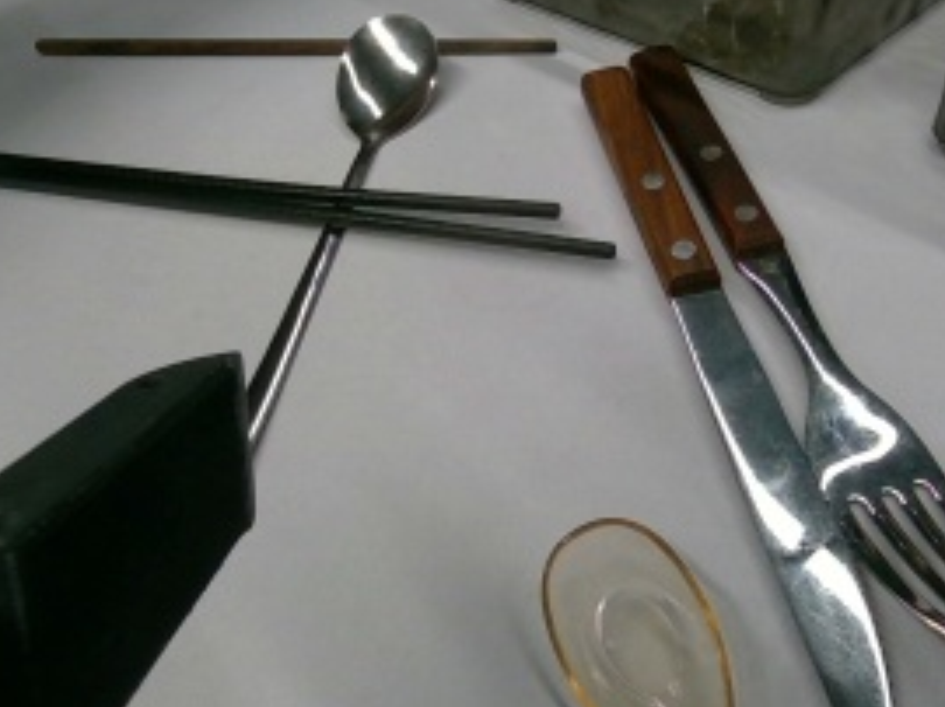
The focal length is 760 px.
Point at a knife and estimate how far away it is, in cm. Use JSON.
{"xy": [810, 558], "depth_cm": 13.6}
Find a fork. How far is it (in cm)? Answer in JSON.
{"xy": [887, 488], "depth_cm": 14.3}
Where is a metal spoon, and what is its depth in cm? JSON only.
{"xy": [390, 61], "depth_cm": 25.9}
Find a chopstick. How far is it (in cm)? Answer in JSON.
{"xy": [222, 194], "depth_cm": 24.1}
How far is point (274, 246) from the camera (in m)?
0.226
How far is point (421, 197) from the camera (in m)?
0.223
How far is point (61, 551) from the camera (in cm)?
6.0
